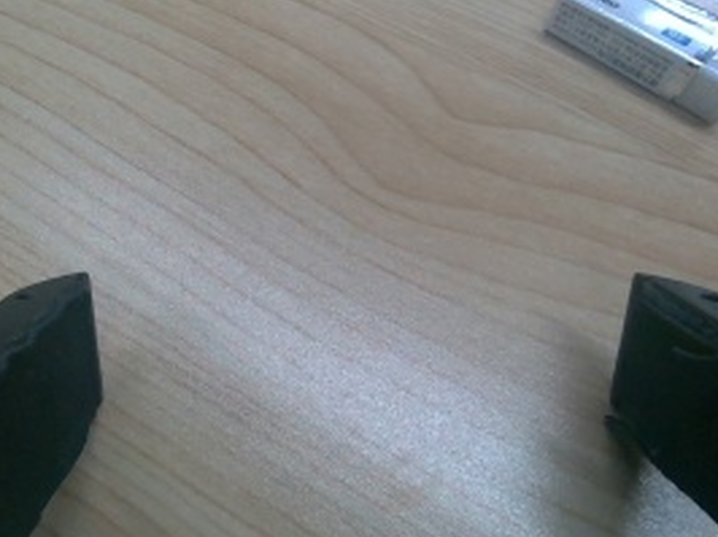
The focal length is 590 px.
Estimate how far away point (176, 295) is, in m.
0.109
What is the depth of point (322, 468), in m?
0.094
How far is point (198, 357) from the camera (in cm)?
10.3
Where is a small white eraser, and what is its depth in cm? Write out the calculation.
Location: (641, 31)
Endpoints: (638, 81), (681, 0)
Span in pixels = √((681 − 638)² + (81 − 0)²) = 92 px
True span ≈ 1.9 cm
Distance = focal length × true span ÷ span in pixels = 590 × 1.9 ÷ 92 = 12.2 cm
